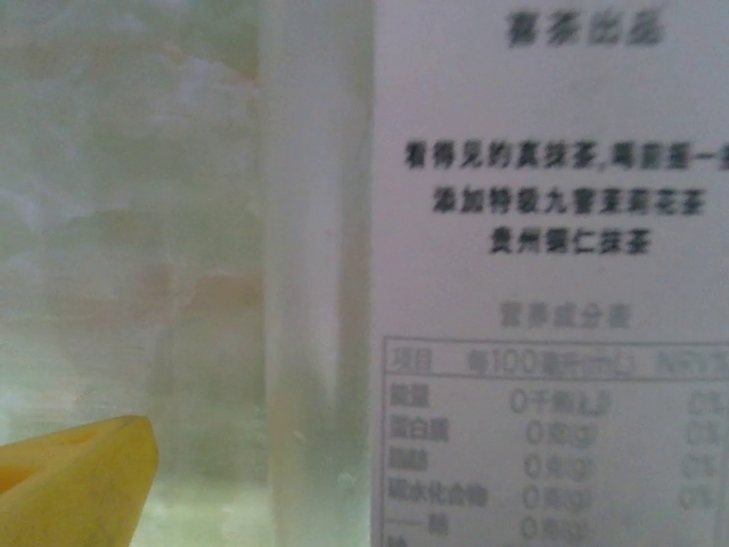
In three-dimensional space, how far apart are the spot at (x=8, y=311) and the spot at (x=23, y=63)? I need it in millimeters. about 55 mm
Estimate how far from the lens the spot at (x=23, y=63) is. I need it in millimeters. about 95 mm
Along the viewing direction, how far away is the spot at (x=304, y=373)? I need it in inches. about 3.9 in
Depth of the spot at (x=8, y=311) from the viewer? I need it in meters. about 0.103 m
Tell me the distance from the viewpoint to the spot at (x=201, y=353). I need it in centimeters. about 10.2 cm
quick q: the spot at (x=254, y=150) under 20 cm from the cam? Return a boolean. true
